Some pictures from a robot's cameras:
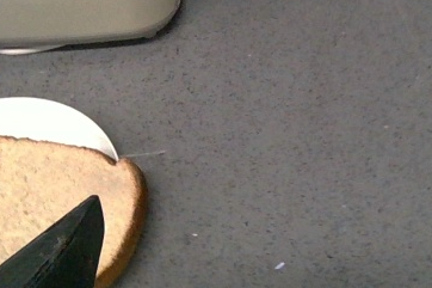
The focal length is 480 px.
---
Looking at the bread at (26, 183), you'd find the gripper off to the right in this shot.
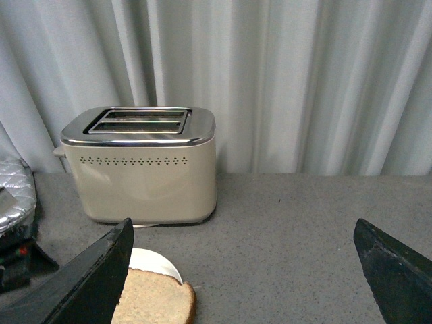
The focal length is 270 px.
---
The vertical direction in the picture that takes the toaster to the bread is down.
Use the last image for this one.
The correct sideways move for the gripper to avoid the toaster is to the right.
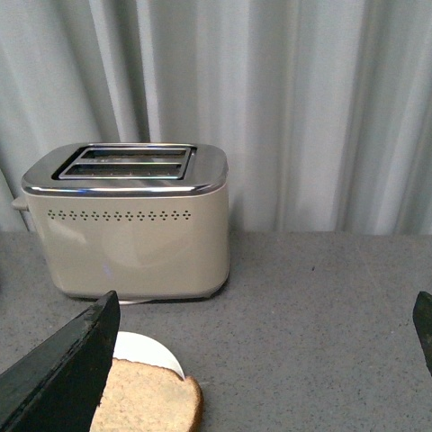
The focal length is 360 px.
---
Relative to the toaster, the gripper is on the right.
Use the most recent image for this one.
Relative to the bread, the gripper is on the right.
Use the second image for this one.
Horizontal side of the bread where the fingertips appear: right
